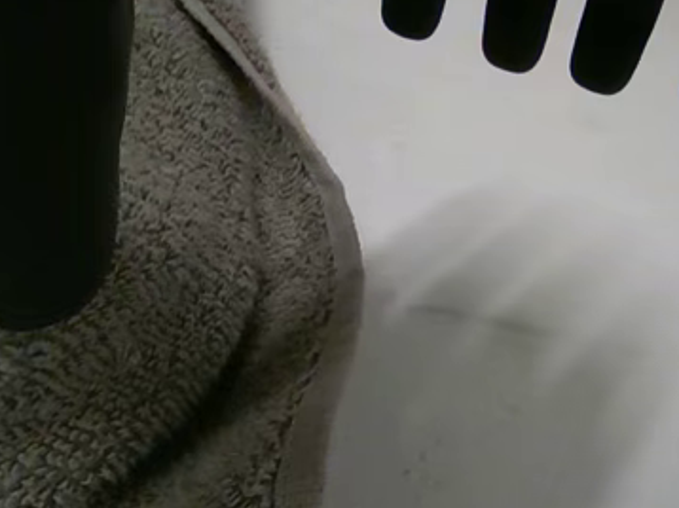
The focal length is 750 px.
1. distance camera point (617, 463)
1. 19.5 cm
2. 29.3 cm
1
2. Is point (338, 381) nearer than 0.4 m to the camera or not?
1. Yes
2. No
1
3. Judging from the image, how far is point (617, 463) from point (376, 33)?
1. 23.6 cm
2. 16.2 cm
1
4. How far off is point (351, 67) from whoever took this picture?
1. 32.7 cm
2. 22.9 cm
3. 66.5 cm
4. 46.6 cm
1
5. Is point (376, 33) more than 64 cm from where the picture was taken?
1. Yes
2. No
2
